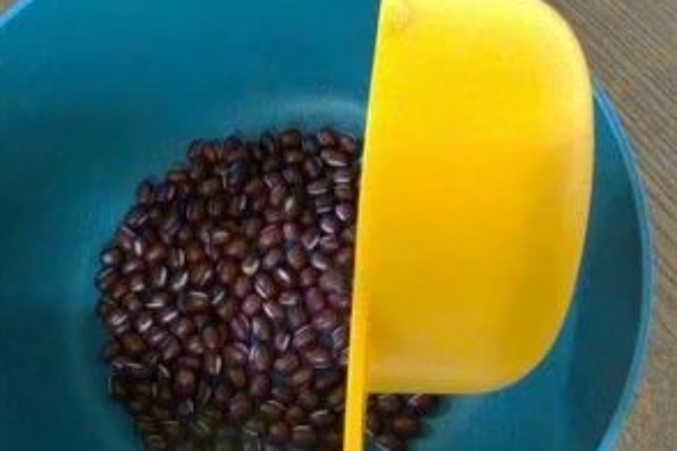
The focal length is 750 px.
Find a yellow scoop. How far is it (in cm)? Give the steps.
Location: (475, 166)
Opposite edges: (358, 252), (576, 269)
Apparent span = √((576 - 358)² + (269 - 252)²) = 219 px
Physical span ≈ 2.7 cm
Depth = focal length · physical span / apparent span = 750 · 2.7 / 219 = 9.2 cm
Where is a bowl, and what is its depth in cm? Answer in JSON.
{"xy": [194, 37], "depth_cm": 20.9}
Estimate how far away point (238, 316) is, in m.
0.215
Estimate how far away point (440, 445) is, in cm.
20.5
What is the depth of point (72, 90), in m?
0.199
